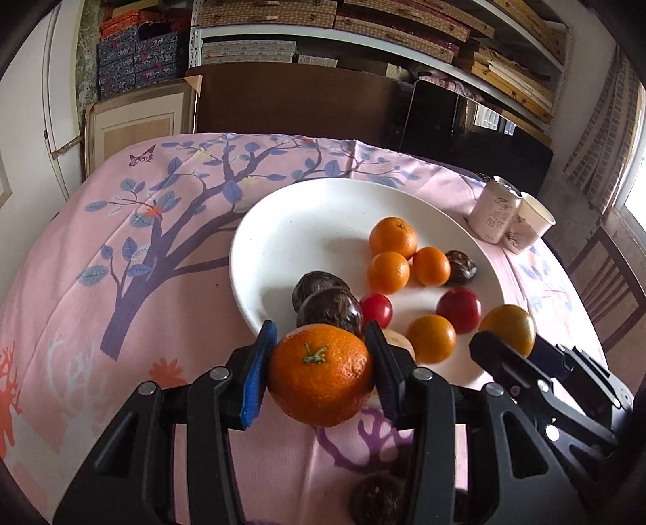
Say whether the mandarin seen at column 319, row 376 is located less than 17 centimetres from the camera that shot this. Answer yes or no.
yes
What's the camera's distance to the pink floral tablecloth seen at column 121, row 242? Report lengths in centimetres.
20.5 centimetres
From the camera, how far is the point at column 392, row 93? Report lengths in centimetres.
81.6 centimetres
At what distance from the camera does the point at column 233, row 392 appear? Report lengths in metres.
0.070 metres
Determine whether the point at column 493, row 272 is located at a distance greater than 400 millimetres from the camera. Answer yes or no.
no
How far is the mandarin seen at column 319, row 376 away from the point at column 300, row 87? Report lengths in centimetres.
103.1 centimetres
